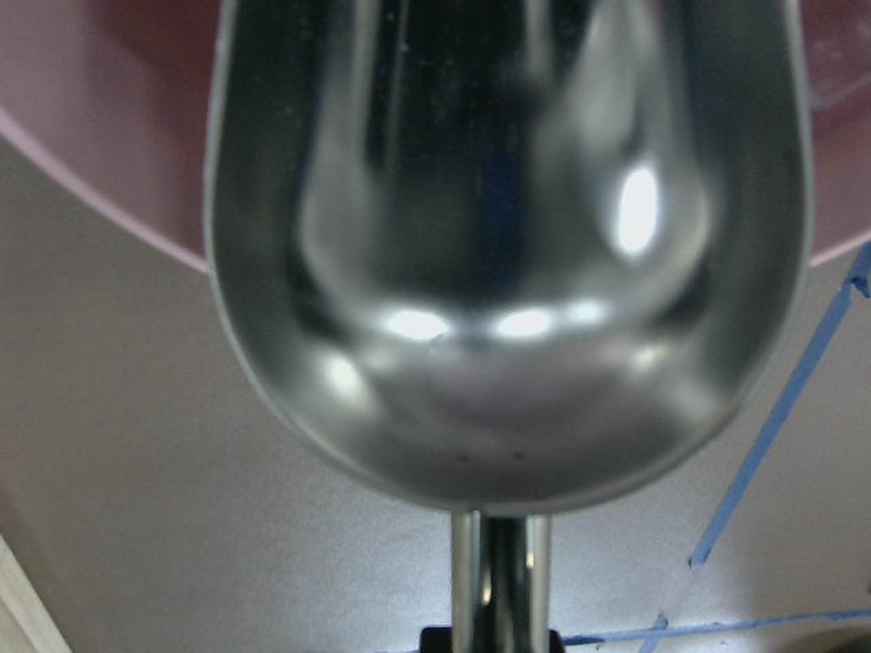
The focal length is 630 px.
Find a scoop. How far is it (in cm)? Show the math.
Location: (509, 231)
Edges: (226, 326), (781, 326)
Span in pixels = 781 - 226 = 555 px
Actual span ~ 9.3 cm
Depth = focal length * actual span / span in pixels = 630 * 9.3 / 555 = 10.6 cm
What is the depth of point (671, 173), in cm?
11.2
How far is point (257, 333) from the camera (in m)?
0.10
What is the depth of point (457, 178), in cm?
10.6
